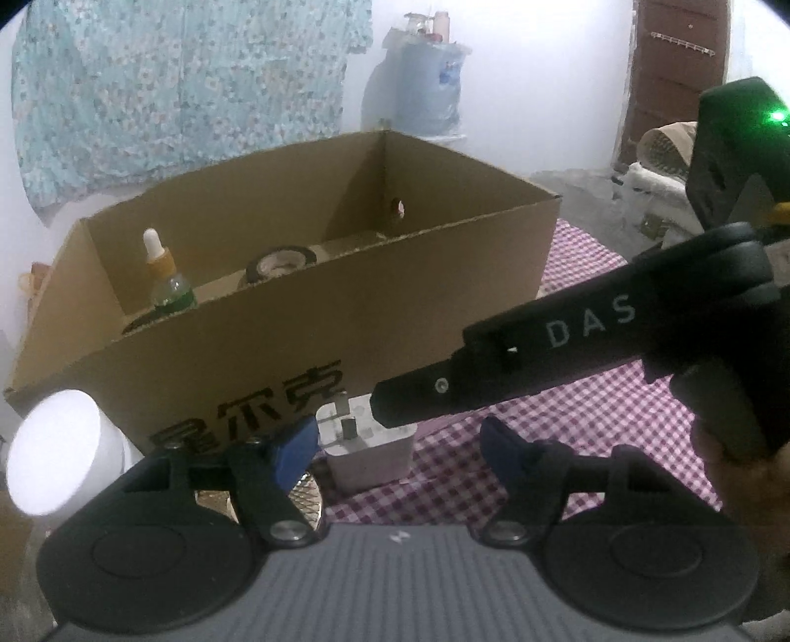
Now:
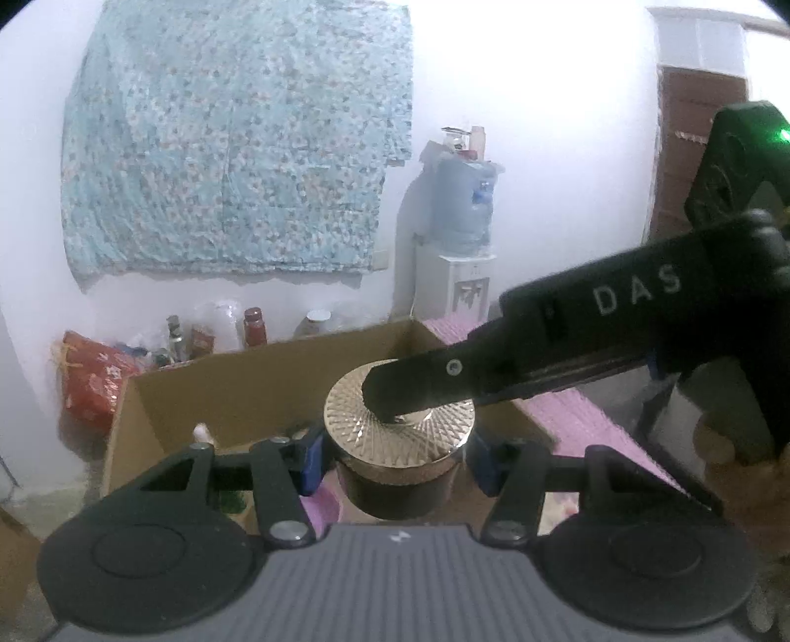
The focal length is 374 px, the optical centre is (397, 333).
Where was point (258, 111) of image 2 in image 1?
[211, 14]
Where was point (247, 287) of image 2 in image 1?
hidden
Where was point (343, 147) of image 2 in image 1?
[302, 39]
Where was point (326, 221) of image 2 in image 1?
[288, 112]
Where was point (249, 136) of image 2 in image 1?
[203, 38]
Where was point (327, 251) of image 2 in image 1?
[291, 140]
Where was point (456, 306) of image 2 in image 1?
hidden
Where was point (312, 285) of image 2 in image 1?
hidden
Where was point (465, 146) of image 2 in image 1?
[429, 30]
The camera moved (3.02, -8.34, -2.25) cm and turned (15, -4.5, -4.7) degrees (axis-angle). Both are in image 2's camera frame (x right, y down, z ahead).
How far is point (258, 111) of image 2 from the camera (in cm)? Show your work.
In image 1: (211, 14)
Lens distortion: too large to triangulate
Depth by eye ≈ 111.5 cm
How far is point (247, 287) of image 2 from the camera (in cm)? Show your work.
In image 1: hidden, so can't triangulate
Depth by eye ≈ 141.1 cm
